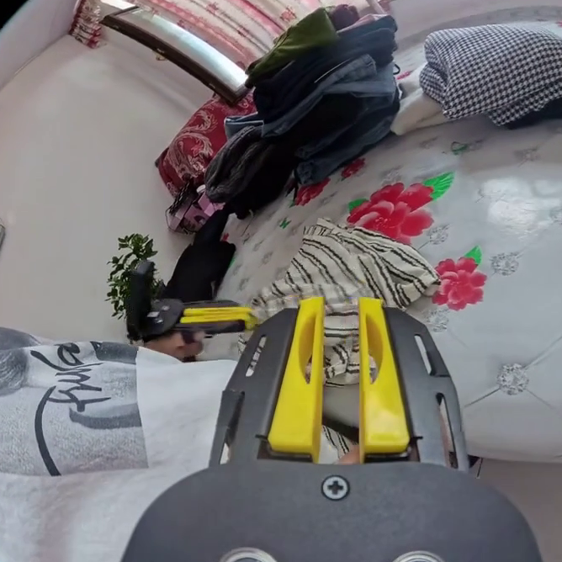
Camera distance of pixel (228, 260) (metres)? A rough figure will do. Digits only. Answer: 0.86
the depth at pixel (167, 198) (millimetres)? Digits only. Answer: 1499
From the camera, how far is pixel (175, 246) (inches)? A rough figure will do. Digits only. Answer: 59
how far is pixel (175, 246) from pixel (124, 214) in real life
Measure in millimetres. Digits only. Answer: 396
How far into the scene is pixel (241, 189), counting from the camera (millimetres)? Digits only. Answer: 770
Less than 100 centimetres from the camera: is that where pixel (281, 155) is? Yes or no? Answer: yes
